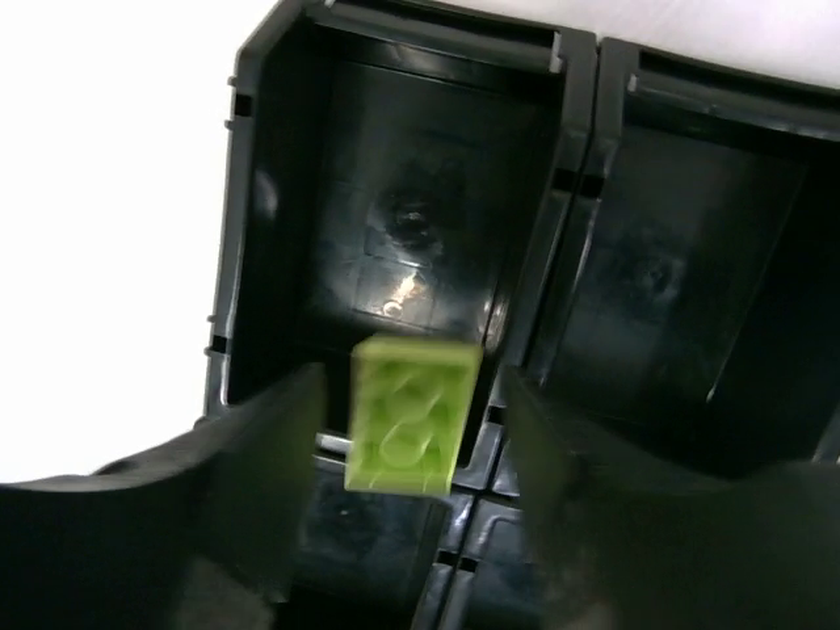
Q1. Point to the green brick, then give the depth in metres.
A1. 411,414, 0.160 meters

